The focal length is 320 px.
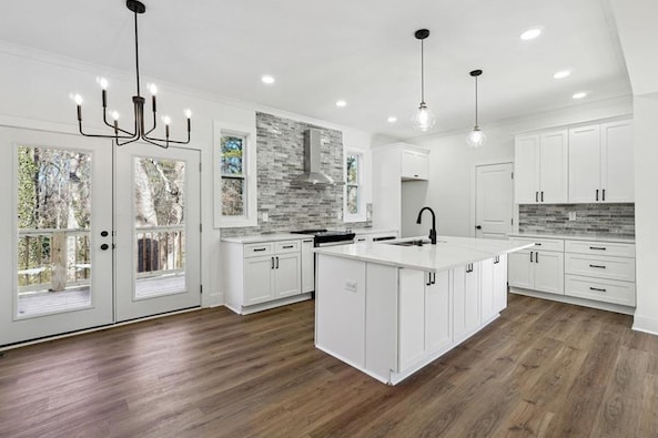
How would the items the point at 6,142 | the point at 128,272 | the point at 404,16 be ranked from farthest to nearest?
the point at 128,272
the point at 6,142
the point at 404,16

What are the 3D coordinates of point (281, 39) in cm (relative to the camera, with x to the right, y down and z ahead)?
(-43, -162, 283)

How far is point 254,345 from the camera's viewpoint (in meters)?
3.04

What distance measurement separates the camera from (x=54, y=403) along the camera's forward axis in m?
2.15

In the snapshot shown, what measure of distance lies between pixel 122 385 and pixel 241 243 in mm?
1831

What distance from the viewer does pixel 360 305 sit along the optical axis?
2.53 m

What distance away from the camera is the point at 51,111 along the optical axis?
3.15m

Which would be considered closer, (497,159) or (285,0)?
(285,0)

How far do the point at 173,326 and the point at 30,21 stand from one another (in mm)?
3025

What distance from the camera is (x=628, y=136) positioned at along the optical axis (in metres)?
3.91

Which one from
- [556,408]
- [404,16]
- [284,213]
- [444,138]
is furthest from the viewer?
[444,138]

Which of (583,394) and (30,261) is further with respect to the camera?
(30,261)

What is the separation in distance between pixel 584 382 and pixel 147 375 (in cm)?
329

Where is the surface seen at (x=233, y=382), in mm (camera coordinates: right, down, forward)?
(-708, 1212, 2396)

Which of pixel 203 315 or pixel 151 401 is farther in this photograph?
pixel 203 315

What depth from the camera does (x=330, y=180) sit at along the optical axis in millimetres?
5086

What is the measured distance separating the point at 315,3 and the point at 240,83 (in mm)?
1799

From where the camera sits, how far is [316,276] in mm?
2978

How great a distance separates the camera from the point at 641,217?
334cm

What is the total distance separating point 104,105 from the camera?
214cm

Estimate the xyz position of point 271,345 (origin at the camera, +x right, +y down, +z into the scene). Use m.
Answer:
(-0.54, 1.20, 3.04)

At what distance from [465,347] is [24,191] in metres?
4.39

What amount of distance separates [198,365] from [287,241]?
6.41 feet
